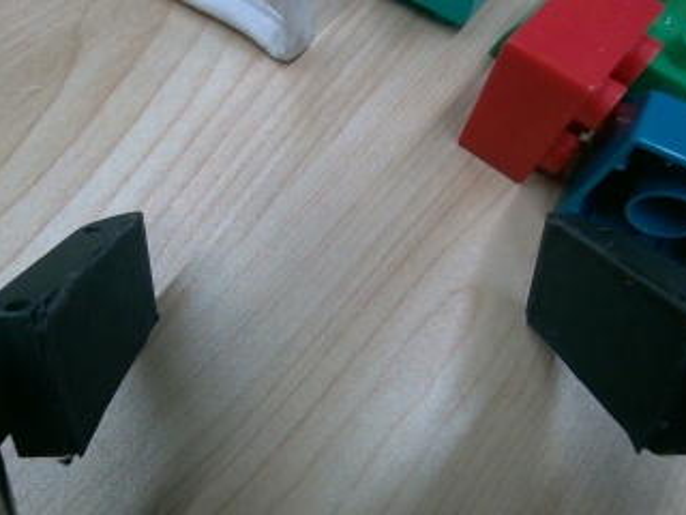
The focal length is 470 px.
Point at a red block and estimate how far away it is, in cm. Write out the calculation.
Position in the image: (579, 50)
Edges: (512, 34), (607, 111)
Size in the image = √((607 − 512)² + (111 − 34)²) = 122 px
Physical size ≈ 2.4 cm
Depth = focal length × physical size ÷ size in the image = 470 × 2.4 ÷ 122 = 9.2 cm
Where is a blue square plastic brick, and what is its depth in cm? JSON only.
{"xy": [667, 185], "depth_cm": 8.6}
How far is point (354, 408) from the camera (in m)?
0.092
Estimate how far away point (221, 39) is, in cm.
13.1
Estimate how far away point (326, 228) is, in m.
0.108
